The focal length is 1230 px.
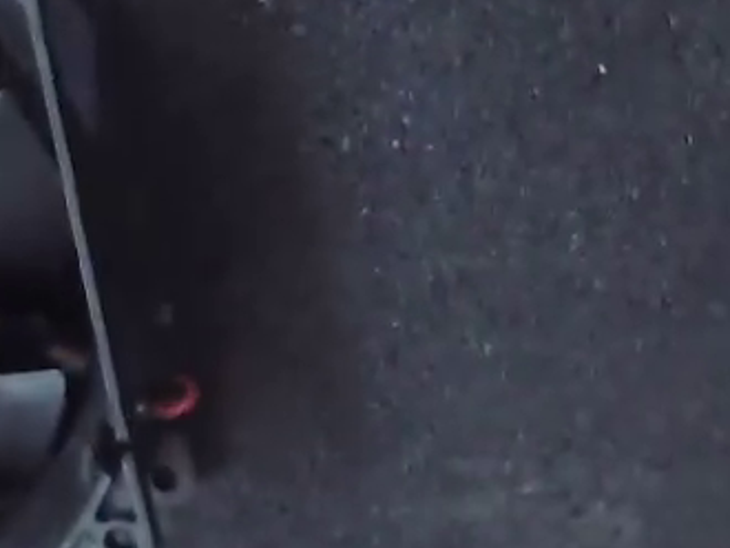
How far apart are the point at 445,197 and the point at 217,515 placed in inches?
2.43

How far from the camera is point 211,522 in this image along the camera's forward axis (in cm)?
19.0

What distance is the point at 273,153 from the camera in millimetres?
181

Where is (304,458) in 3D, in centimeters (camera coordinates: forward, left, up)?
(18.8, 0.9, -2.9)

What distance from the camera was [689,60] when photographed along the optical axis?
176 mm

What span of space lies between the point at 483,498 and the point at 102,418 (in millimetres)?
64

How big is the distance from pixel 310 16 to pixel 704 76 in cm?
6.0

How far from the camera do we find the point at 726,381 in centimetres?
18.3

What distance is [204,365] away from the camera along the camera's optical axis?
18.6cm

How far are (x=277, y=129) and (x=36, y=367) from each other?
0.05 m

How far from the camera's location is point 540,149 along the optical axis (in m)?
0.18

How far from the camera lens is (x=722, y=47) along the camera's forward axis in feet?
0.57

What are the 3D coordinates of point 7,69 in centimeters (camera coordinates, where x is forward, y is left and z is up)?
(15.3, 4.7, 2.7)

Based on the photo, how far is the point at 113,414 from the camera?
15.1 centimetres

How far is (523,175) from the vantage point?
0.589ft

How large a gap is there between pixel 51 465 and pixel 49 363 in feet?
0.05

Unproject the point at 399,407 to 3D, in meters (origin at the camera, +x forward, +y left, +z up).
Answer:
(0.186, -0.005, -0.020)

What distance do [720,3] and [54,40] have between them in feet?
0.32
